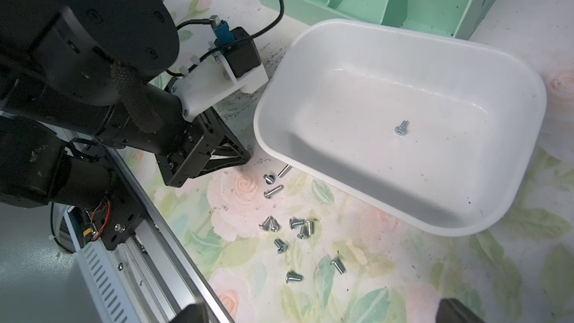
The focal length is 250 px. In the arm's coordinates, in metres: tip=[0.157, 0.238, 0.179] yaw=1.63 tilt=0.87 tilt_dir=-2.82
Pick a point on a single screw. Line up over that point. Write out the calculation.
Single screw: at (401, 128)
Going straight down, the gripper lands at: (364, 286)
Offset right in the image ≈ 0.053 m
Offset up in the image ≈ 0.155 m
Image right, in the arm's axes = (cos(yaw), sin(yaw)) = (cos(1.63), sin(1.63)) = (-0.059, 0.998)
Image up, in the arm's axes = (-sin(yaw), cos(yaw)) = (-0.998, -0.059)
Move = offset right * image right + offset up * image up = 0.053 * (-0.059, 0.998) + 0.155 * (-0.998, -0.059) = (-0.158, 0.044) m
Goal = tip + move = (0.157, 0.238) + (-0.158, 0.044) = (-0.001, 0.282) m
Distance to move = sqrt((-0.158)^2 + 0.044^2) = 0.164 m
Lined up before the move (within 0.02 m)? 0.164 >= 0.02, so no
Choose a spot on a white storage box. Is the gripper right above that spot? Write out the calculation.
White storage box: at (416, 37)
Going straight down, the gripper lands at: (364, 286)
Offset right in the image ≈ 0.072 m
Offset up in the image ≈ 0.213 m
Image right, in the arm's axes = (cos(yaw), sin(yaw)) = (cos(1.63), sin(1.63)) = (-0.059, 0.998)
Image up, in the arm's axes = (-sin(yaw), cos(yaw)) = (-0.998, -0.059)
Move = offset right * image right + offset up * image up = 0.072 * (-0.059, 0.998) + 0.213 * (-0.998, -0.059) = (-0.217, 0.059) m
Goal = tip + move = (0.157, 0.238) + (-0.217, 0.059) = (-0.060, 0.297) m
Distance to move = sqrt((-0.217)^2 + 0.059^2) = 0.225 m
Lined up (within 0.02 m)? 0.225 >= 0.02, so no
